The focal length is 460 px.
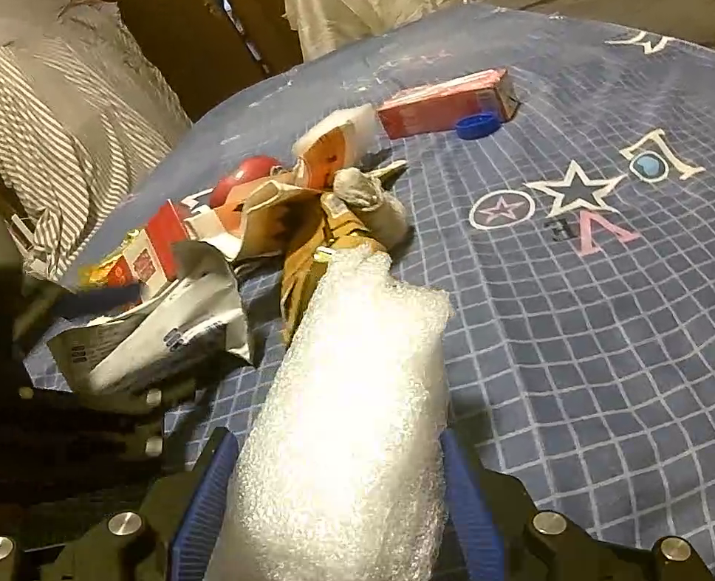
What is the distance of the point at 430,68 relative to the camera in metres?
0.605

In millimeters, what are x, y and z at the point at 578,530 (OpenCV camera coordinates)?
(40, 42, 66)

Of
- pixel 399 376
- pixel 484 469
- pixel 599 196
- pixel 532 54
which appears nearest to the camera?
pixel 484 469

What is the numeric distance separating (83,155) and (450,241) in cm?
156.3

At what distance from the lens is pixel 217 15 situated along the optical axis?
210.0 centimetres

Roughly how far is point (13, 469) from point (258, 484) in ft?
0.362

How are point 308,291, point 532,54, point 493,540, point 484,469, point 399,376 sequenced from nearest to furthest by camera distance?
point 493,540
point 484,469
point 399,376
point 308,291
point 532,54

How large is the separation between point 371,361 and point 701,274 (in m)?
0.154

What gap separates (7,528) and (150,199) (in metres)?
0.647

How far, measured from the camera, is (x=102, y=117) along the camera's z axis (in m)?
1.525

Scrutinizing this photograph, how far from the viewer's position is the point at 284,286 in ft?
0.689

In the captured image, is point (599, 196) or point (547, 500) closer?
point (547, 500)

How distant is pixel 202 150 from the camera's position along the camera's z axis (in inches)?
31.42

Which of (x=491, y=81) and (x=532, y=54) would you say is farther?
(x=532, y=54)

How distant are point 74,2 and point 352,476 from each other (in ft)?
10.028

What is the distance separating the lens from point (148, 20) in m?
2.125

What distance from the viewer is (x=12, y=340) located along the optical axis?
11.4 cm

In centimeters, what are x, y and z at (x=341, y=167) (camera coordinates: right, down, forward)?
(-1.2, -9.7, 34.9)

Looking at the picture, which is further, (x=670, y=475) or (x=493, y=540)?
(x=670, y=475)

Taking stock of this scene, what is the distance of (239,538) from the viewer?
9.1 cm

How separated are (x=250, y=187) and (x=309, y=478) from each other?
0.862 feet

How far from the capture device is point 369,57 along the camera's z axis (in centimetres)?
87.8

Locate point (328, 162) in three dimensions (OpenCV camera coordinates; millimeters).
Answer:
(-21, -97, 334)
